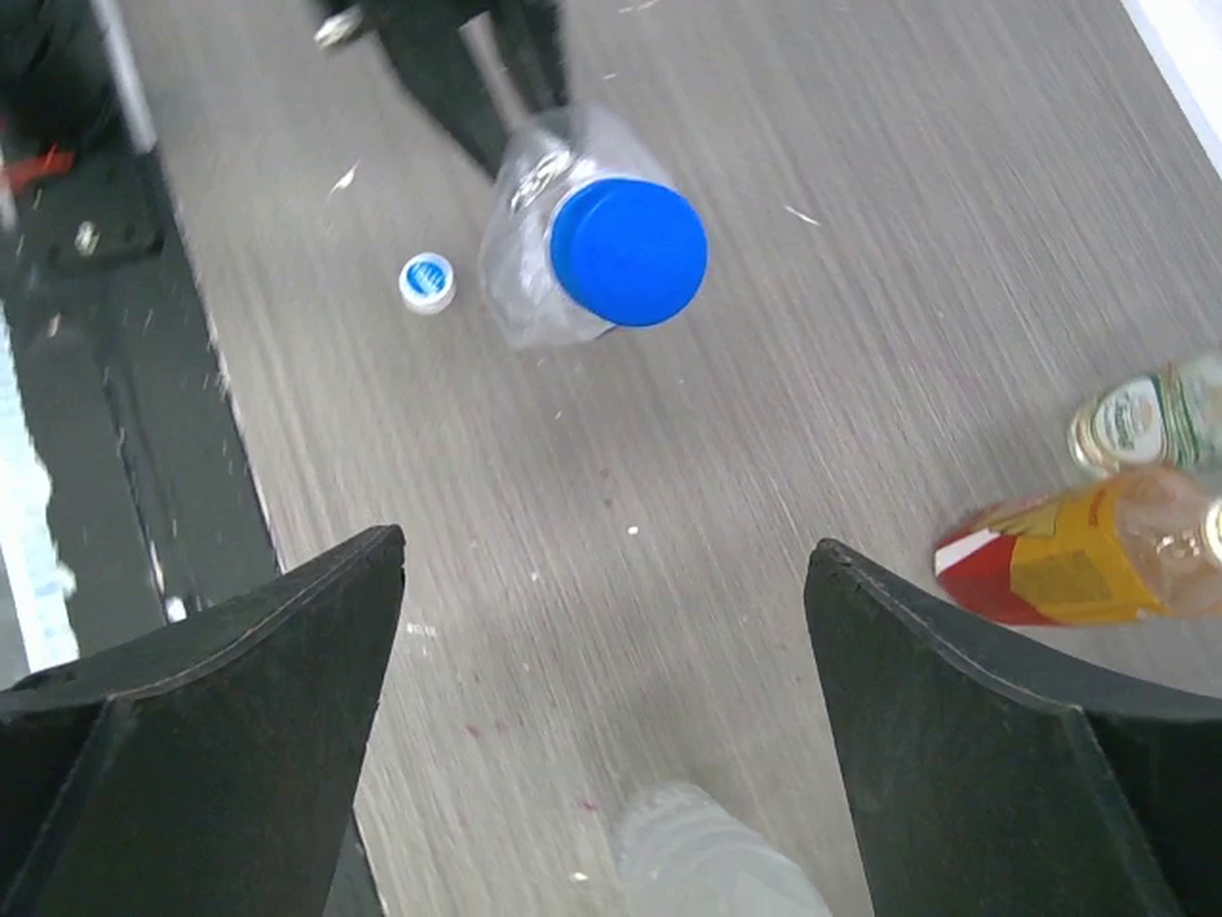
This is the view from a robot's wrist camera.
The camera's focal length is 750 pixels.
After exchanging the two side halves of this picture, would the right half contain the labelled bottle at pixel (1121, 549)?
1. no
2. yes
1
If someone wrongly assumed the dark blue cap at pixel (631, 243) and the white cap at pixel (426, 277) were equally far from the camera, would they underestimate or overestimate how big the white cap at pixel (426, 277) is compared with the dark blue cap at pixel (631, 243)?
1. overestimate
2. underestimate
2
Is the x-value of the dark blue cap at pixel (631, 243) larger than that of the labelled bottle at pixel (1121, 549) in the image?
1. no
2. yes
1
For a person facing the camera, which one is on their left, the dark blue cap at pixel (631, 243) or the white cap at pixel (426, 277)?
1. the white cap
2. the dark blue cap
2
